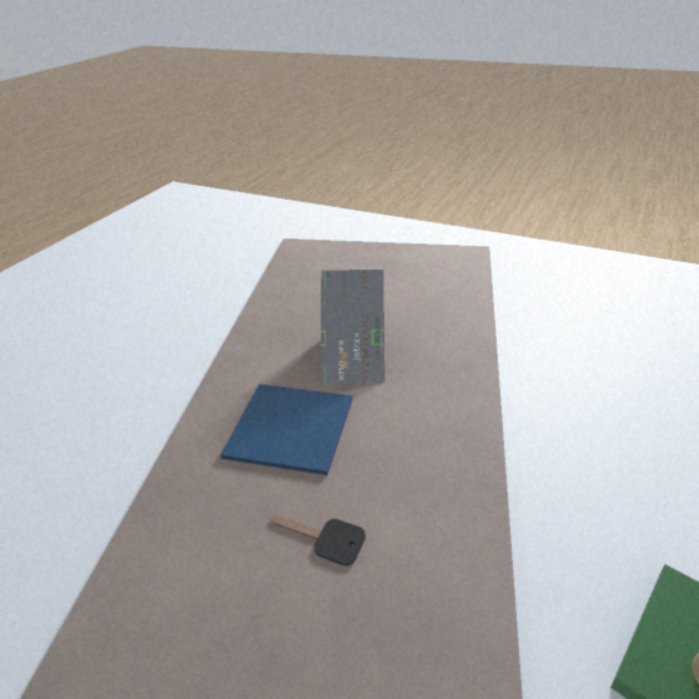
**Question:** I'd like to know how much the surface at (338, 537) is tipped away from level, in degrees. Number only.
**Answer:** 0

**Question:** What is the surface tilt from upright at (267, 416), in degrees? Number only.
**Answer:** 90

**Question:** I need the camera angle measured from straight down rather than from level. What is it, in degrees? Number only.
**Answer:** 53

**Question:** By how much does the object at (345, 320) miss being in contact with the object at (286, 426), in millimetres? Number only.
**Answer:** 14

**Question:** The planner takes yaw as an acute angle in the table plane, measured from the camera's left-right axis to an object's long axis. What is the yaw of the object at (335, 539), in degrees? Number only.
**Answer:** 23

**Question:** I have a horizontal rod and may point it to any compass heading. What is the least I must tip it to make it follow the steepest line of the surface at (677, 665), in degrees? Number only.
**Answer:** 0

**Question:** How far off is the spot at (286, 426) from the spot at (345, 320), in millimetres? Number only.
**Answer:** 98

